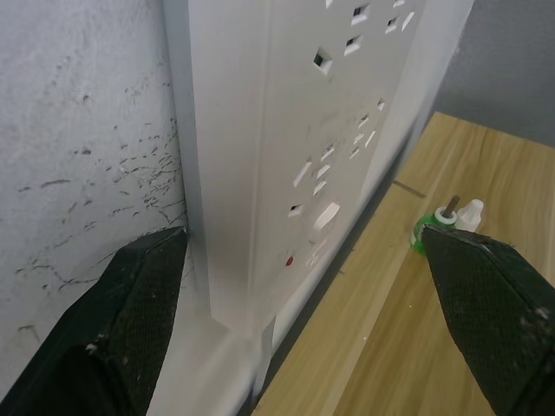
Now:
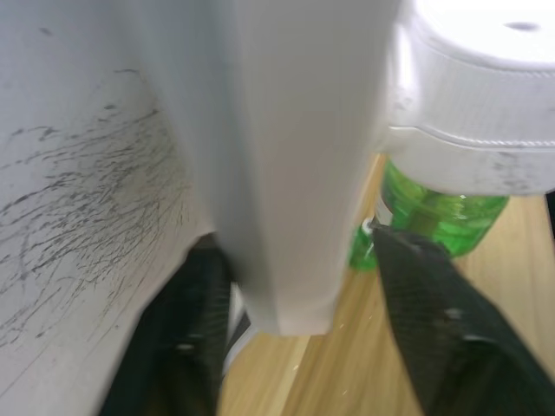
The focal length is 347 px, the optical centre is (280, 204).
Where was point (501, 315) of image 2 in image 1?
on the gripper
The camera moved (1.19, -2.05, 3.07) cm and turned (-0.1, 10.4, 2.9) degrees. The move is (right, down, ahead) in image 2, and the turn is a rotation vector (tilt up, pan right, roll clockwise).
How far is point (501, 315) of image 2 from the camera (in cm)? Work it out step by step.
Same point in image 1: it moves with the camera, so can't triangulate
Estimated depth ~ 6.4 cm
